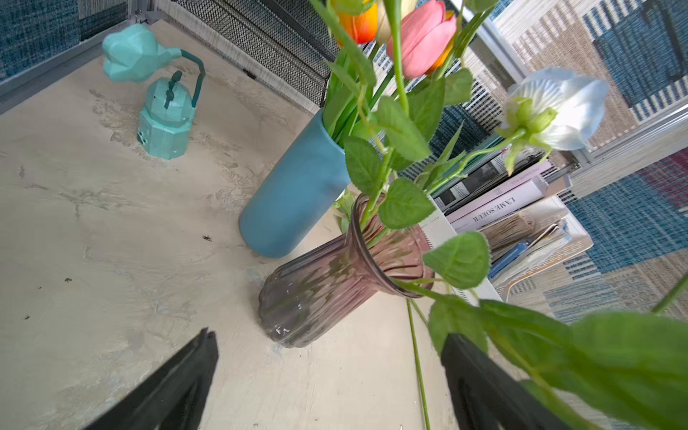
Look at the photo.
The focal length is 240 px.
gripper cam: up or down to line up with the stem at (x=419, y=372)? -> Down.
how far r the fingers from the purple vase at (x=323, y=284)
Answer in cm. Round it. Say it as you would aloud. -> Fourteen centimetres.
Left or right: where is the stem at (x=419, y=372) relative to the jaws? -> Right.
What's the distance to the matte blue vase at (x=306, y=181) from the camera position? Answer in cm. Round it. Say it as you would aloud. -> Twenty-six centimetres.
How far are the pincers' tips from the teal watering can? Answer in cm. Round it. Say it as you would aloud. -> Twenty-four centimetres.
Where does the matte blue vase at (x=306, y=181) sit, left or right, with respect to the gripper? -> Left.
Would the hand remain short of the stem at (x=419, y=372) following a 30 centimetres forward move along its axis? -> No.
